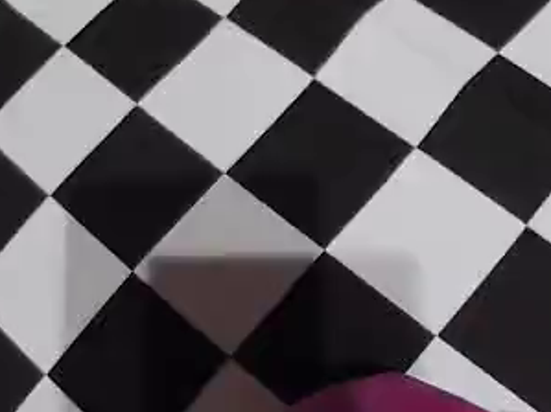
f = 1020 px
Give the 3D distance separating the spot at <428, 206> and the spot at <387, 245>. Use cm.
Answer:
0.8
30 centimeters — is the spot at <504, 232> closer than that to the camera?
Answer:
yes
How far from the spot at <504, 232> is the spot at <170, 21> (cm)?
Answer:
6.7
